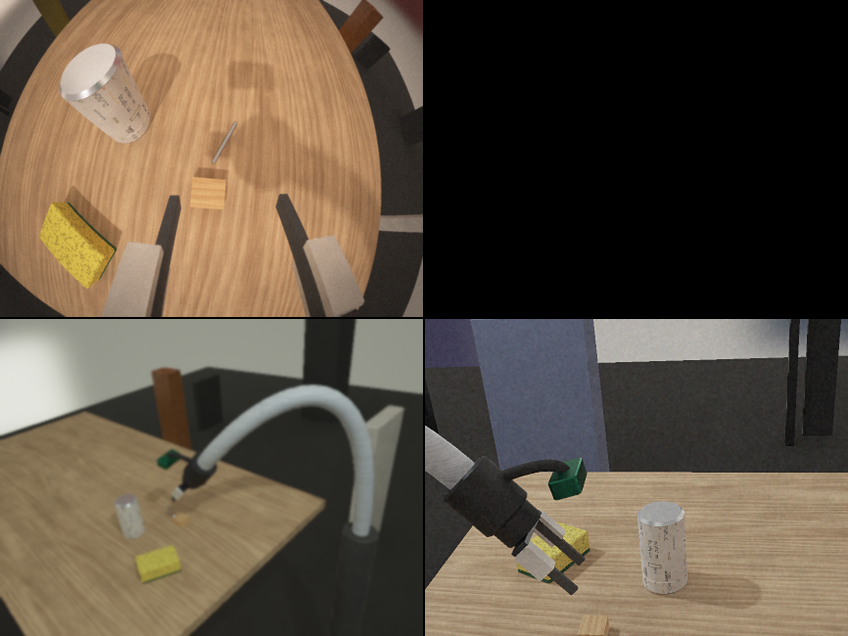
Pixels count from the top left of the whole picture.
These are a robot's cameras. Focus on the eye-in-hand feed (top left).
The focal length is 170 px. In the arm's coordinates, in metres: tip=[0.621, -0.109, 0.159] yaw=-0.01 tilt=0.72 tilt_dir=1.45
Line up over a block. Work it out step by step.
Block: pixel (207, 193)
Going straight down, the gripper lands at: (215, 200)
Error right in the picture ≈ -0.009 m
Error up in the picture ≈ 0.009 m
Picture right, in the arm's axes = (cos(yaw), sin(yaw)) = (cos(-0.01), sin(-0.01)) = (1.000, -0.010)
Picture up, in the arm's axes = (-sin(yaw), cos(yaw)) = (0.010, 1.000)
Move = error right · picture right + error up · picture up = -0.009 · (1.000, -0.010) + 0.009 · (0.010, 1.000) = (-0.009, 0.009) m
New position = tip + move = (0.621, -0.109) + (-0.009, 0.009) = (0.612, -0.100) m
Length of the move = √((-0.009)² + 0.009²) = 0.013 m
Lined up before moving (within 0.02 m)? 0.013 < 0.02, so yes
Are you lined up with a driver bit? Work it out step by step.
Driver bit: pixel (224, 143)
Going straight down, the gripper lands at: (215, 200)
Error right in the picture ≈ 0.012 m
Error up in the picture ≈ 0.072 m
Picture right, in the arm's axes = (cos(yaw), sin(yaw)) = (cos(-0.01), sin(-0.01)) = (1.000, -0.010)
Picture up, in the arm's axes = (-sin(yaw), cos(yaw)) = (0.010, 1.000)
Move = error right · picture right + error up · picture up = 0.012 · (1.000, -0.010) + 0.072 · (0.010, 1.000) = (0.013, 0.072) m
New position = tip + move = (0.621, -0.109) + (0.013, 0.072) = (0.634, -0.037) m
Length of the move = √(0.013² + 0.072²) = 0.073 m
Lined up (within 0.02 m)? 0.073 ≥ 0.02, so no
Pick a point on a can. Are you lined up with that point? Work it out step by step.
Can: pixel (106, 92)
Going straight down, the gripper lands at: (215, 200)
Error right in the picture ≈ -0.098 m
Error up in the picture ≈ 0.081 m
Picture right, in the arm's axes = (cos(yaw), sin(yaw)) = (cos(-0.01), sin(-0.01)) = (1.000, -0.010)
Picture up, in the arm's axes = (-sin(yaw), cos(yaw)) = (0.010, 1.000)
Move = error right · picture right + error up · picture up = -0.098 · (1.000, -0.010) + 0.081 · (0.010, 1.000) = (-0.097, 0.082) m
New position = tip + move = (0.621, -0.109) + (-0.097, 0.082) = (0.524, -0.027) m
Length of the move = √((-0.097)² + 0.082²) = 0.127 m
Lined up (within 0.02 m)? 0.127 ≥ 0.02, so no
